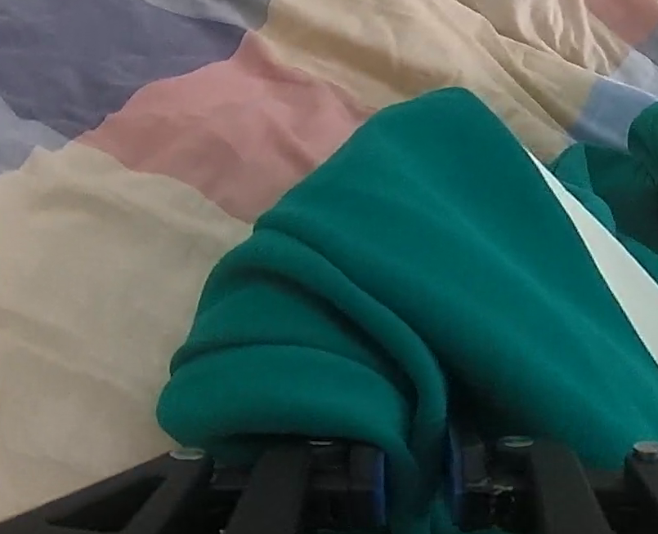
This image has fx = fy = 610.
Q: From this vantage point, how far off is the point at 467,479?
A: 5.0 centimetres
B: 9.7 centimetres
A: B
Q: Depth estimate for the point at 477,10, please.
A: 50.2 centimetres
B: 109.6 centimetres
C: 23.0 centimetres
D: 239.6 centimetres
A: A
Q: Check if the point at 200,436 is closer to camera than the point at 299,160.
A: Yes
B: No
A: A
Q: The point at 315,429 and the point at 532,131: which of them is farther from the lens?
A: the point at 532,131
B: the point at 315,429
A: A
Q: Quick one: depth of the point at 464,305?
A: 19.0 centimetres
B: 12.5 centimetres
A: B
Q: Measure the straight-line distance from the point at 467,479 to the point at 315,429.
A: 2.8 centimetres
B: 5.2 centimetres
A: A
Q: Give the 3D distance separating the point at 477,10 and the point at 464,305.
A: 45.7 centimetres
B: 23.0 centimetres
C: 11.6 centimetres
D: 90.7 centimetres
A: A
